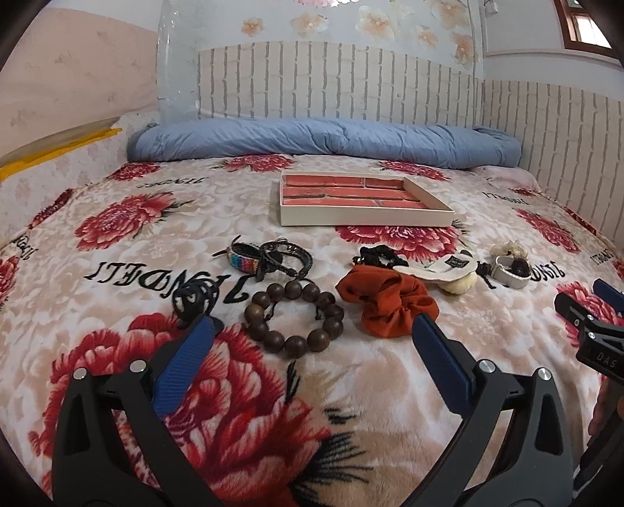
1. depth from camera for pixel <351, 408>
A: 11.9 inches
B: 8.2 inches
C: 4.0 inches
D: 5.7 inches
D
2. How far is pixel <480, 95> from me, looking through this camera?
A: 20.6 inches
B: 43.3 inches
B
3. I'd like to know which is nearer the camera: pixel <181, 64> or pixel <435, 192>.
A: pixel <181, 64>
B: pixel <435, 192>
B
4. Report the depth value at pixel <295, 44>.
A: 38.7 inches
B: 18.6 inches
A
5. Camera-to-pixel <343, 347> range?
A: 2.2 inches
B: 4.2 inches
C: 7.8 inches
C
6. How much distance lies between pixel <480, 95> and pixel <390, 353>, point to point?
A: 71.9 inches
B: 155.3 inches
A
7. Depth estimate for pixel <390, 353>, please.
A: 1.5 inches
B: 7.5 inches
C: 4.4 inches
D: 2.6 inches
B
